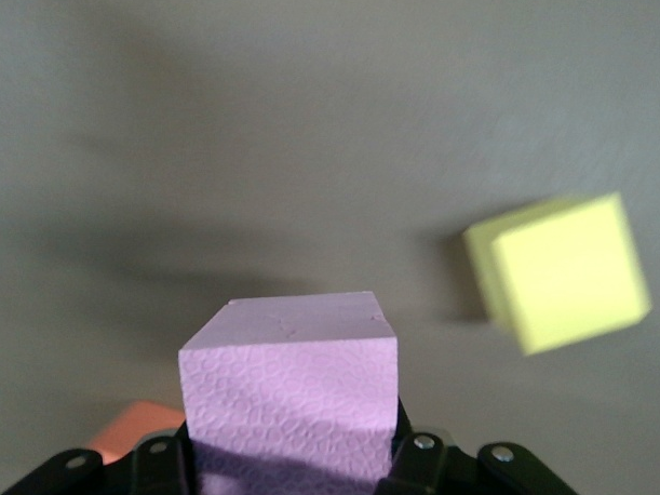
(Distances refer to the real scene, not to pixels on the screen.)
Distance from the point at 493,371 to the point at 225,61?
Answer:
~261 mm.
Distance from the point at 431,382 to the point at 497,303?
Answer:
~73 mm.
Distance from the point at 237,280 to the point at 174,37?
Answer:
~159 mm.
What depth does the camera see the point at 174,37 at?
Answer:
~261 mm.
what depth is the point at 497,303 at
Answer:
~237 mm.
